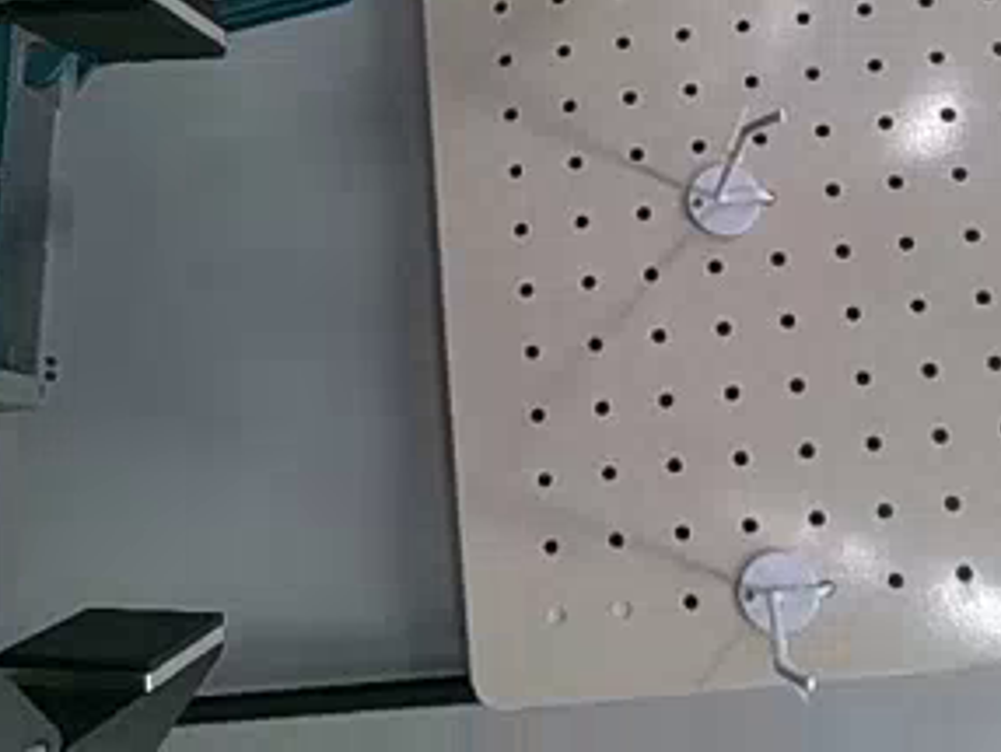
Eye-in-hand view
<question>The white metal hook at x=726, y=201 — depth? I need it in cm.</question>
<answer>34.4 cm</answer>
